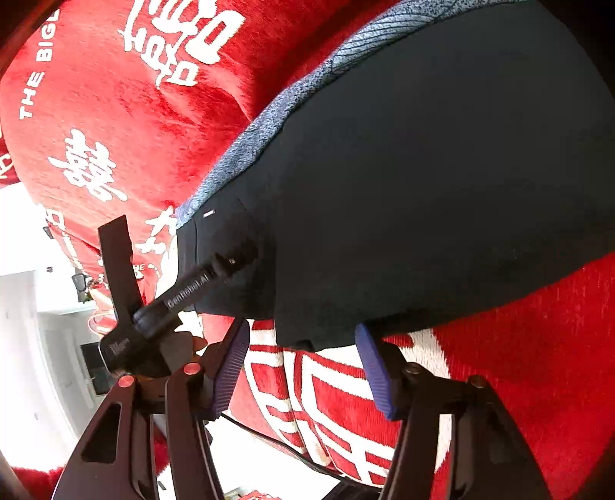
Operator: Estimate the distance that separates the spot at column 362, row 428 and the spot at column 111, row 358.
A: 18.4 centimetres B: 11.7 centimetres
Robot: A
Operator: Which has the larger distance to the camera, the spot at column 287, row 324 or the spot at column 247, row 159?
A: the spot at column 287, row 324 B: the spot at column 247, row 159
Robot: B
Operator: Range to the spot at column 362, row 428?
A: 24.2 centimetres B: 12.5 centimetres
Robot: B
Operator: How far is the spot at column 287, row 324 located from the spot at column 401, row 184?
A: 7.4 centimetres B: 33.0 centimetres C: 12.2 centimetres D: 20.0 centimetres
Robot: C
Operator: What's the depth to the spot at column 401, row 184?
A: 6.5 centimetres B: 29.1 centimetres C: 10.8 centimetres D: 17.7 centimetres
Robot: C
Operator: Say whether the spot at column 490, row 244 is located less than 4 centimetres from the camera that shot this.
A: Yes B: No
Robot: B
Operator: The spot at column 111, row 358 closer than 5 centimetres to the lens?
A: Yes B: No
Robot: B
